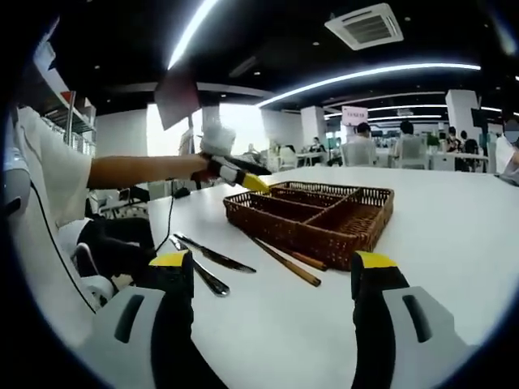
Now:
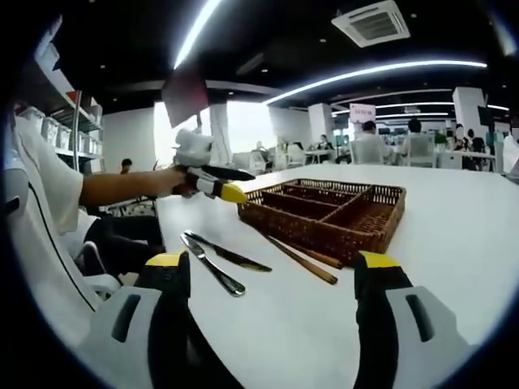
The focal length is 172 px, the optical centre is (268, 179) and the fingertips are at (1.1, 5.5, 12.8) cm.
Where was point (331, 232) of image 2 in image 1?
[314, 234]
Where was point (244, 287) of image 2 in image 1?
[228, 288]
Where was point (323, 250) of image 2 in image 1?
[307, 251]
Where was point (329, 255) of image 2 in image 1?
[313, 257]
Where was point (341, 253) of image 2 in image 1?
[326, 254]
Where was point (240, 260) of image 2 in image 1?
[226, 261]
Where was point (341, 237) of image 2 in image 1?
[326, 239]
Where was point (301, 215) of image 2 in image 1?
[286, 218]
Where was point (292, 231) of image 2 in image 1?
[277, 233]
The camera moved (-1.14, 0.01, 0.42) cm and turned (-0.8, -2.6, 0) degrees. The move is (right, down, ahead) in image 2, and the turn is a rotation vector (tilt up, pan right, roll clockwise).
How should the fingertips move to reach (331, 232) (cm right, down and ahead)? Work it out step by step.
Same point in image 1: (314, 234)
Lens distortion: small
With the camera's turn undone = (314, 234) rotated by (0.8, 2.6, 0) degrees = (322, 232)
Disparity in x = 322 - 331 = -9 px, too small to triangulate
Depth ~ 21.0 cm
Right of the camera ~ 8.3 cm
Down from the camera ~ 6.9 cm
Offset = (right, down, depth) - fingertips = (8.3, 6.9, 21.0) - (1.1, 5.5, 12.8) = (7.2, 1.4, 8.2) cm
Is that point where the fingertips would close? no
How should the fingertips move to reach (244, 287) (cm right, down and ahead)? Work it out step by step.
Same point in image 1: (228, 288)
Lens distortion: too large to triangulate
Depth ~ 17.6 cm
Right of the camera ~ -3.0 cm
Down from the camera ~ 13.0 cm
Offset = (right, down, depth) - fingertips = (-3.0, 13.0, 17.6) - (1.1, 5.5, 12.8) = (-4.1, 7.5, 4.8) cm
Is that point where the fingertips would close? no
